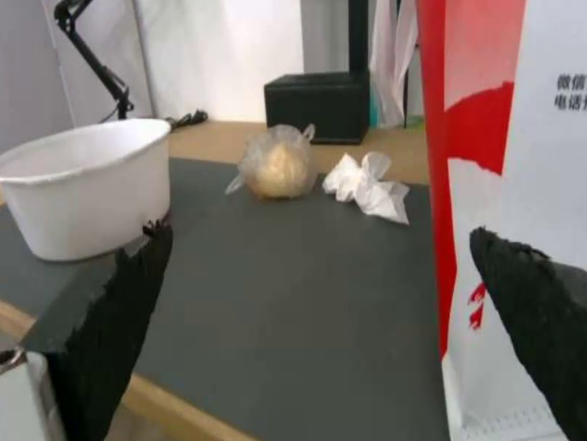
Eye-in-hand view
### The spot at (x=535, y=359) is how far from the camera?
Around 4 inches.

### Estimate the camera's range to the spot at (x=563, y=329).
Around 3 inches.

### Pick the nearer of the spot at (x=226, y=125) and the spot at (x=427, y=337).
The spot at (x=427, y=337).

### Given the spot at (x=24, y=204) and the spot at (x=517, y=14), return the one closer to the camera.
The spot at (x=517, y=14).

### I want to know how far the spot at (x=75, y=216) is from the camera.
Around 16 inches.

